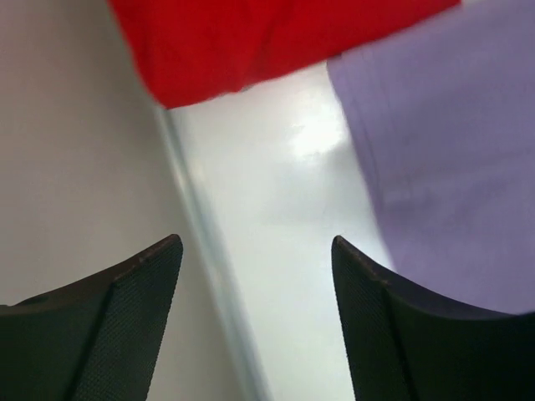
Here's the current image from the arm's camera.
To line the red cloth located at 199,49 up with the gripper, the robot's other arm would have to move it in this image to the right.
compared to the lavender cloth located at 437,96, the red cloth located at 199,49 is more to the left in this shot.
